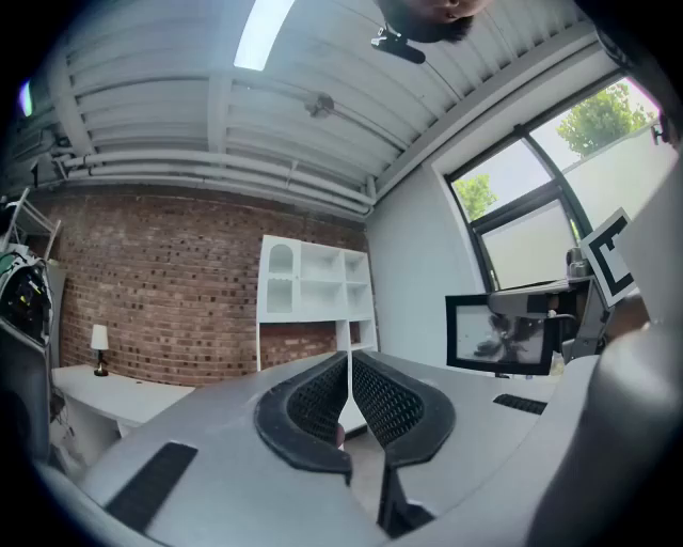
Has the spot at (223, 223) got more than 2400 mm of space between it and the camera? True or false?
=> False.
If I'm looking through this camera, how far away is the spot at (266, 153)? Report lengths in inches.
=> 55.8 in.
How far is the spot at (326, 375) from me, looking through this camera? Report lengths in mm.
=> 81 mm.
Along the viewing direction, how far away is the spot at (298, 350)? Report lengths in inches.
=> 52.6 in.
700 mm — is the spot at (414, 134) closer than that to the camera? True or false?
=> False.
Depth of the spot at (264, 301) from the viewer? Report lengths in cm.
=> 104.0 cm.
